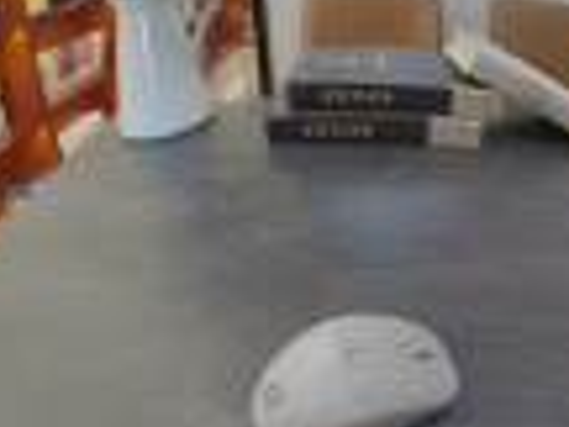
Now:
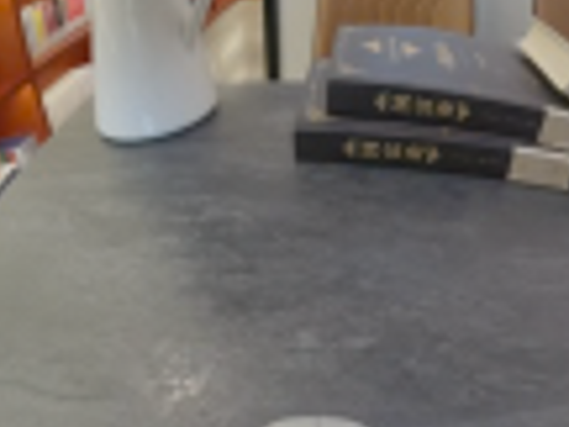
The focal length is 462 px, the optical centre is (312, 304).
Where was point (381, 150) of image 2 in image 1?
[329, 130]
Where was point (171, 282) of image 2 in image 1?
[177, 213]
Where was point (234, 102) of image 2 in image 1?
[226, 112]
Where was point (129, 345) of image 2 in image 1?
[146, 247]
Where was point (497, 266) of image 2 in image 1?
[410, 192]
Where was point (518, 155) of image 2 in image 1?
[435, 125]
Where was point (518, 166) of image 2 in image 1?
[436, 133]
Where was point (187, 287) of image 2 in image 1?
[188, 214]
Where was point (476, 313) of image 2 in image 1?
[389, 217]
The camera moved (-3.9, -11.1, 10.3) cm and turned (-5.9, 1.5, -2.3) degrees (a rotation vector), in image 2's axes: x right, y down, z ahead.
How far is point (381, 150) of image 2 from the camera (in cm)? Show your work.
In image 1: (329, 130)
Lens distortion: too large to triangulate
Depth by eye ≈ 34.0 cm
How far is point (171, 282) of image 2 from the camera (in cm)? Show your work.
In image 1: (177, 213)
Lens distortion: too large to triangulate
Depth by eye ≈ 27.4 cm
